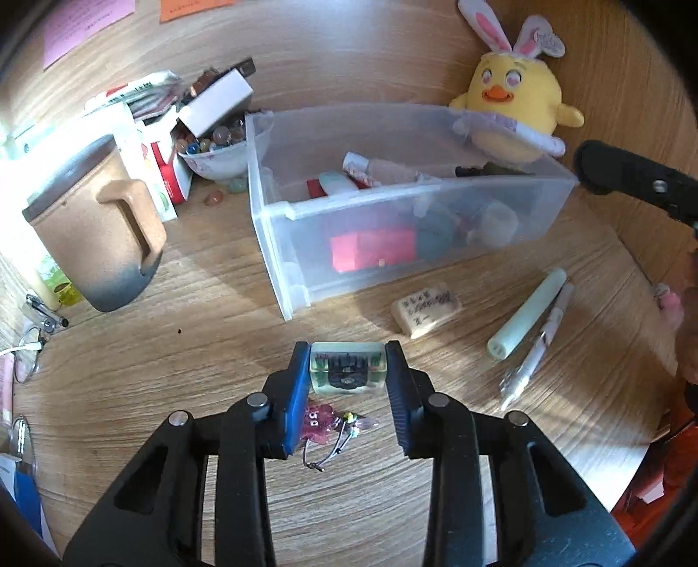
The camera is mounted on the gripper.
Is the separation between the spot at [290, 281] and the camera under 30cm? Yes.
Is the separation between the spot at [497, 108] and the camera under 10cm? No.
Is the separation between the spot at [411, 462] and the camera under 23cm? Yes.
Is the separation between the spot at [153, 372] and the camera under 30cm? Yes.
